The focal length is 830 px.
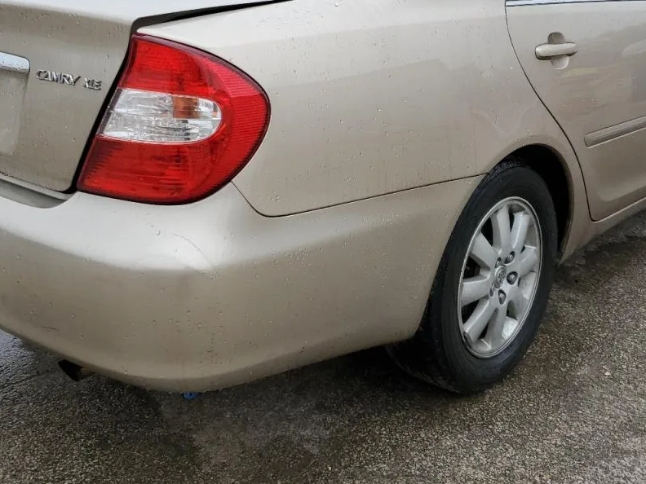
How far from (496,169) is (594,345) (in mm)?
895

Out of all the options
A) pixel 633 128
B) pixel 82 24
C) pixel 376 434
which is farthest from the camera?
pixel 633 128

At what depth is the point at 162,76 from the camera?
65.8 inches

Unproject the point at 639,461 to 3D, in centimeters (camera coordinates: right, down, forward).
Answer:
(85, 58, 224)

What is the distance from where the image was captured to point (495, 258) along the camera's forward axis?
2.40 metres

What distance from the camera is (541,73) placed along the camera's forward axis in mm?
2340

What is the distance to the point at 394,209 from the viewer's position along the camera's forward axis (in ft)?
6.47

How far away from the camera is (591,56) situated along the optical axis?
2.54m

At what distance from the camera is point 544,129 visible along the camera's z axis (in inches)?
93.5

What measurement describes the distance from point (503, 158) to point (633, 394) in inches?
34.2

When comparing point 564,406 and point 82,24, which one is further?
point 564,406

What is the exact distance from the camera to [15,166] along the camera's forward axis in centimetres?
194

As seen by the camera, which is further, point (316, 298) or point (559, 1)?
point (559, 1)

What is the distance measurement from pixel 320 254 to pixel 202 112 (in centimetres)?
41

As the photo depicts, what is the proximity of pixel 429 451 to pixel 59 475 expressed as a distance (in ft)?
3.22

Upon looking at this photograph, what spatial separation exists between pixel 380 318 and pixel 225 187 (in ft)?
1.91

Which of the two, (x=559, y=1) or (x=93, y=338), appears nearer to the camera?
(x=93, y=338)

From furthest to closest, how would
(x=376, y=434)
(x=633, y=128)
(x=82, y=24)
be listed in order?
(x=633, y=128) > (x=376, y=434) > (x=82, y=24)

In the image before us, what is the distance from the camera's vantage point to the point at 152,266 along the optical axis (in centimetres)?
167

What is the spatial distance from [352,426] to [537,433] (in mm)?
519

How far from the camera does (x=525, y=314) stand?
2.61m

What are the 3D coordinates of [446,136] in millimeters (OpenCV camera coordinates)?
(309, -264, 2050)

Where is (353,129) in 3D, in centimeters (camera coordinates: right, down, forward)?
(7, -25, 185)
